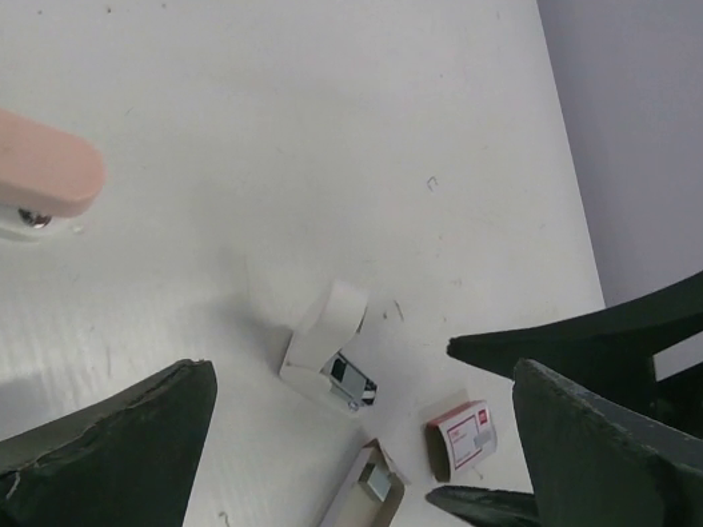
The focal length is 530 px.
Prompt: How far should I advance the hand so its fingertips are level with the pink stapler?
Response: around 3.8cm

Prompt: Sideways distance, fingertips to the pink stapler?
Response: left: 9.8cm

